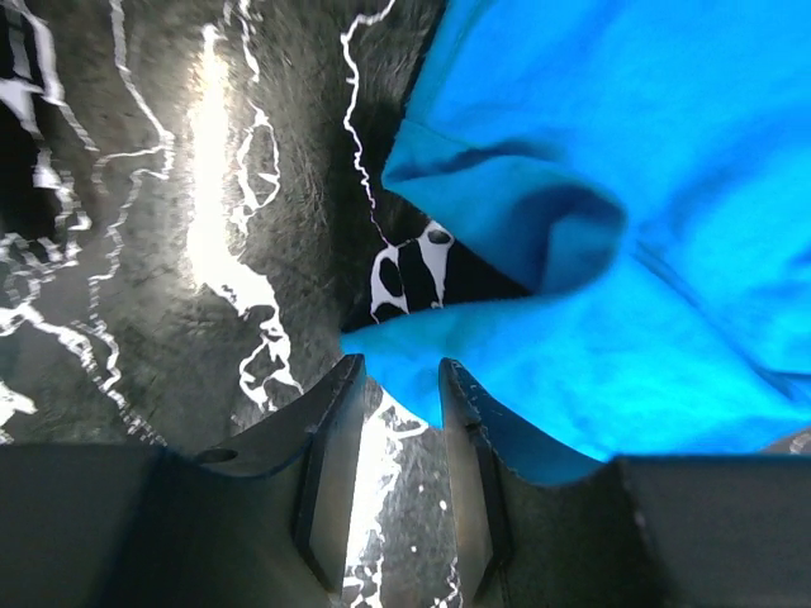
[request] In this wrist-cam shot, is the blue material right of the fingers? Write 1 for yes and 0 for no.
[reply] 1
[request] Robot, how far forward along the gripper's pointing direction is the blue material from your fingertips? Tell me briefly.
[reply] Around 4.1 centimetres forward.
